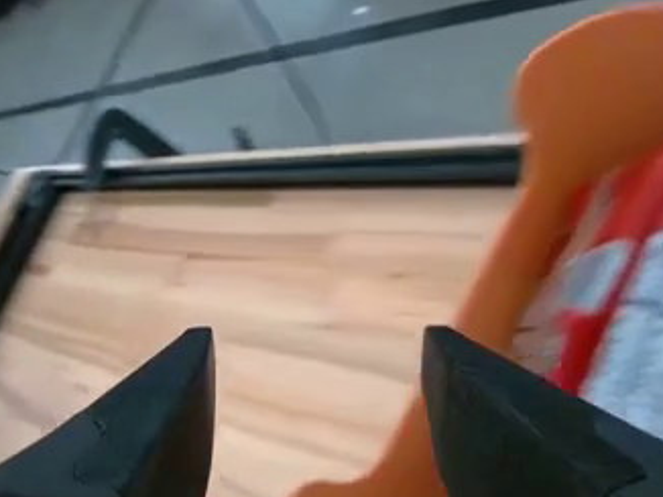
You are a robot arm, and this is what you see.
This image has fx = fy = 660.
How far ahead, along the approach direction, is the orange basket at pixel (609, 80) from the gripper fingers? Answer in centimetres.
19.2
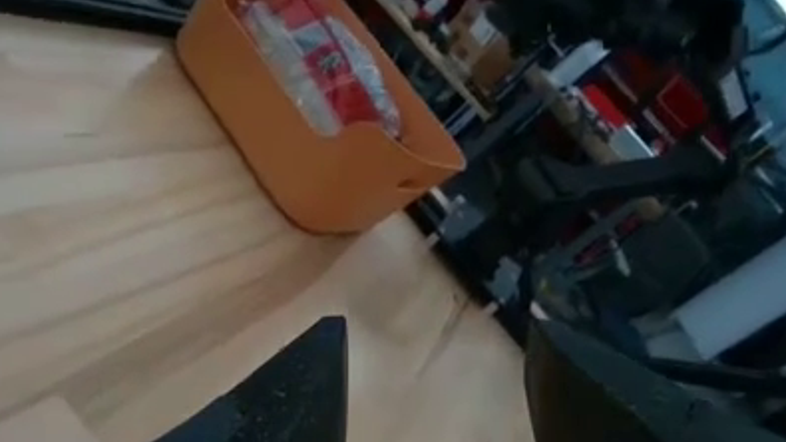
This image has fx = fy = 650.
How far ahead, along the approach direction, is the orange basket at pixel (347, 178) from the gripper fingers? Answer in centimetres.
40.4
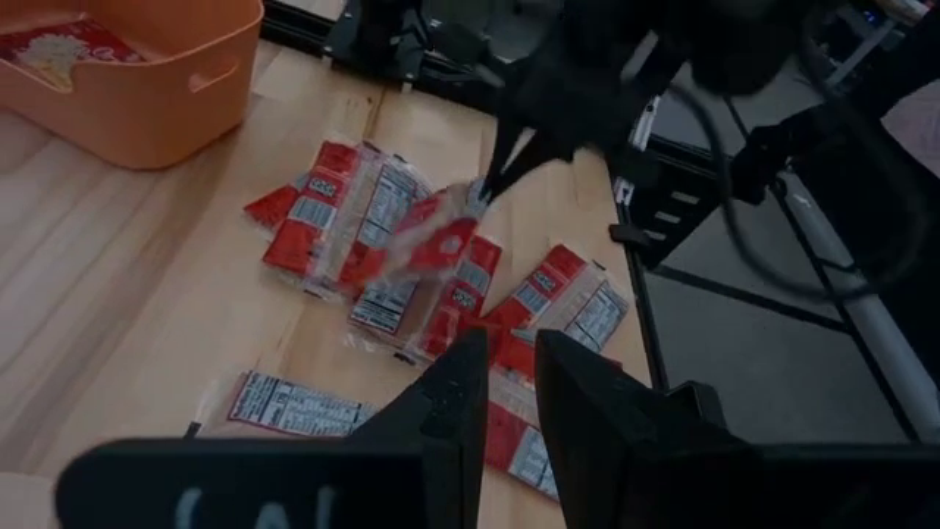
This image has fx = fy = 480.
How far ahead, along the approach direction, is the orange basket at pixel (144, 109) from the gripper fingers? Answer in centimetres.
29.8
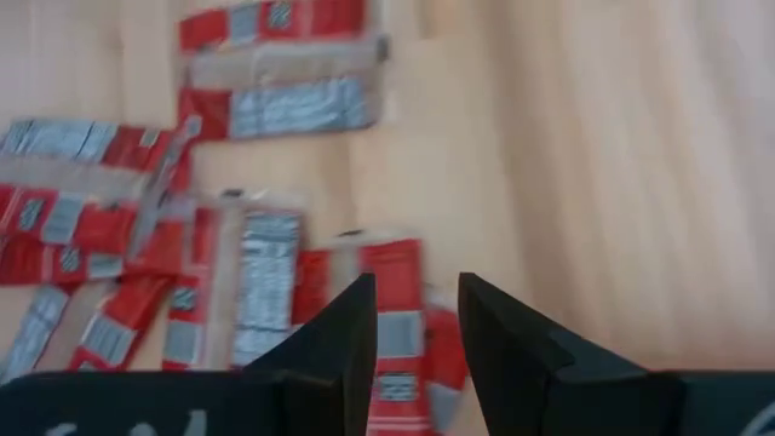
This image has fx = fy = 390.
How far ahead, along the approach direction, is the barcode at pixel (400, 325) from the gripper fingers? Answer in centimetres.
11.4
